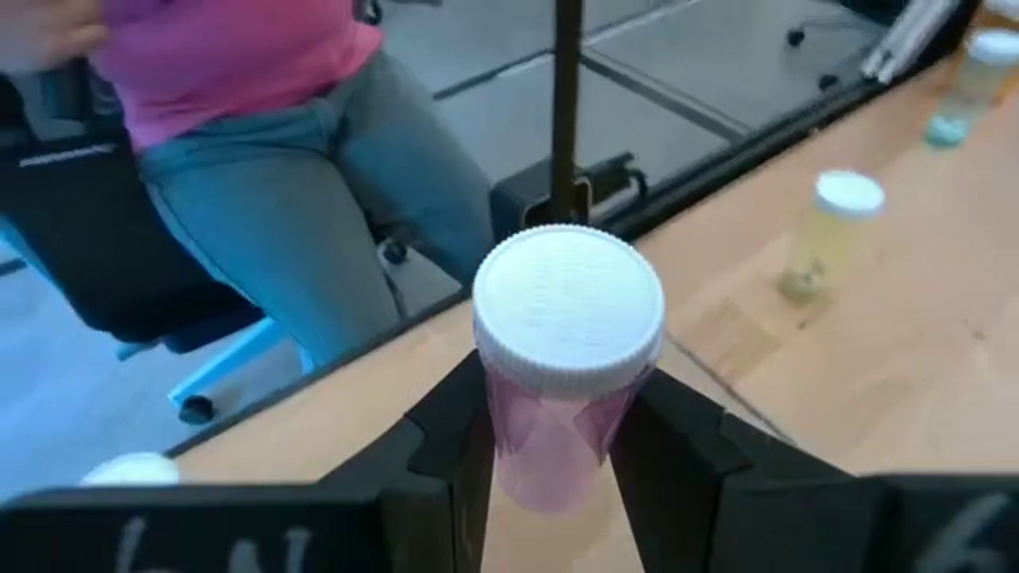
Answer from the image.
> If the robot picked up the yellowish bottle at <847, 206> and carried it to the pink bottle at <567, 287>, would that object end up farther from the camera or closer to it than where it started?
closer
> Which way must the pink bottle at <567, 287> move to reach the yellowish bottle at <847, 206>, left or right?
right
> Is the pink bottle at <567, 287> slimmer than 1 cm?
nope
